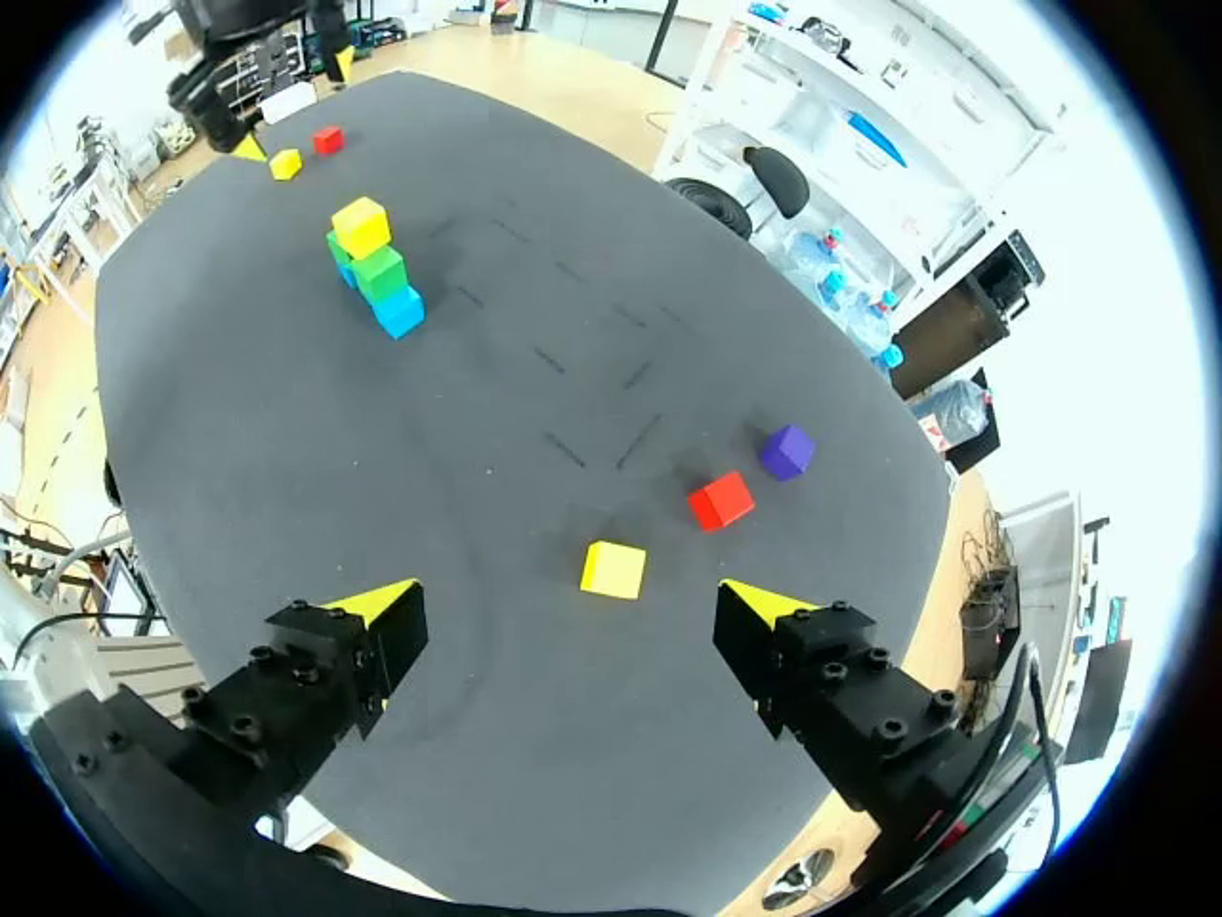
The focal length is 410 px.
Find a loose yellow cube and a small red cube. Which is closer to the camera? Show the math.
Loose yellow cube: pixel (611, 570), depth: about 23.1 cm
Small red cube: pixel (720, 501), depth: about 25.9 cm
Depths: 23.1 < 25.9
Closer to the camera: loose yellow cube
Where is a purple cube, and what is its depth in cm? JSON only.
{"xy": [783, 453], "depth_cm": 28.4}
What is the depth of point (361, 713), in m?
0.060
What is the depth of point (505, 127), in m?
0.412
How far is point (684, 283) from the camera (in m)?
0.361
